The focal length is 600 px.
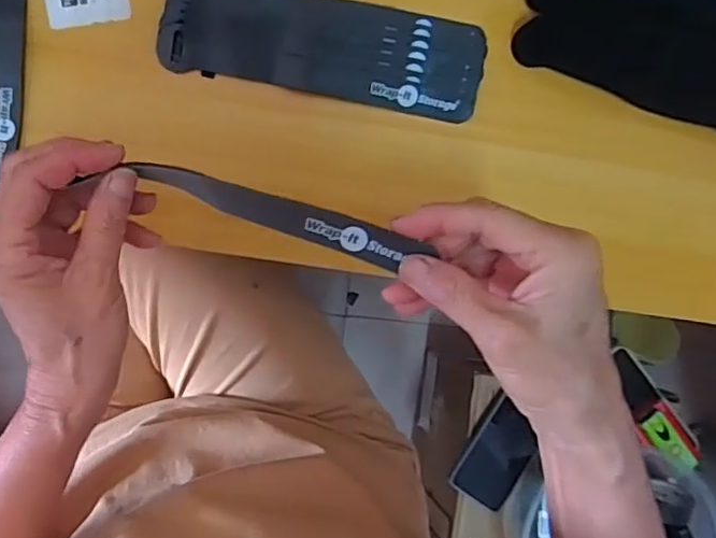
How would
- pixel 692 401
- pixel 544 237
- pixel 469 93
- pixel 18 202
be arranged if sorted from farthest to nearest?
pixel 692 401
pixel 469 93
pixel 544 237
pixel 18 202

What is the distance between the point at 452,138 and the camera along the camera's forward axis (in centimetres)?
39.0

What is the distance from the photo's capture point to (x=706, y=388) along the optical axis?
3.630 ft

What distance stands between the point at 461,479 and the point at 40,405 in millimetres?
597

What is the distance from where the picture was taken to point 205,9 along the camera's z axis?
349 mm

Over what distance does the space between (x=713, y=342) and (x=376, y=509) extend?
0.865 meters

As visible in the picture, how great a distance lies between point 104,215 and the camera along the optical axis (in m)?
0.256

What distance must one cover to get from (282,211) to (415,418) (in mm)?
683

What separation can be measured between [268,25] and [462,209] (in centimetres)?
17.9

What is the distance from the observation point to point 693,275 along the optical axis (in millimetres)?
495

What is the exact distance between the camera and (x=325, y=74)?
36.9 cm

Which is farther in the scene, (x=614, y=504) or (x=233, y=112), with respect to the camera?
(x=233, y=112)

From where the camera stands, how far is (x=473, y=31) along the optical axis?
396 millimetres

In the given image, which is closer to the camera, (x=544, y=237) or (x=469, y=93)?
(x=544, y=237)

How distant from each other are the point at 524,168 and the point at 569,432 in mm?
197

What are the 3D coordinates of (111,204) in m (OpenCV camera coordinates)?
(-0.112, -0.029, 0.258)

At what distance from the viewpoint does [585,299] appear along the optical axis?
26.8 centimetres

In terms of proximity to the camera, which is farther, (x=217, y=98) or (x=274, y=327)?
(x=274, y=327)

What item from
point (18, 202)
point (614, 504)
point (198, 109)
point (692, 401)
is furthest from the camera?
point (692, 401)

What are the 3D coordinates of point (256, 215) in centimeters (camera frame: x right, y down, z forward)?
(-5.0, -2.6, 28.3)

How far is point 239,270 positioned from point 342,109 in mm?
130

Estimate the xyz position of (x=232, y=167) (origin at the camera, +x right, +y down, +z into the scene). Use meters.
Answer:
(-0.077, -0.062, 0.358)

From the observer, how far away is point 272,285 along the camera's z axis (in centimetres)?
42.2
